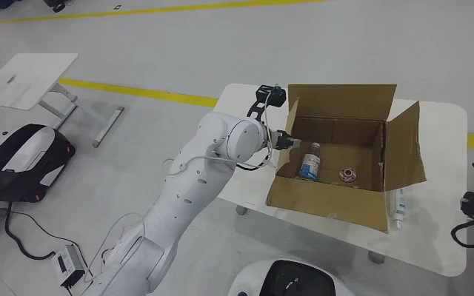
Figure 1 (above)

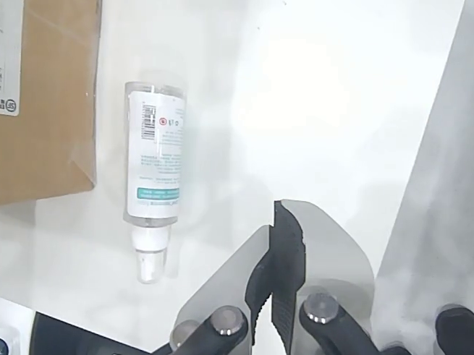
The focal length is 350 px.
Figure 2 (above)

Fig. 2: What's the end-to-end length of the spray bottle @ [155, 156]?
roughly 0.141 metres
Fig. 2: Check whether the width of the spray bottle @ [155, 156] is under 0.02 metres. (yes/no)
no
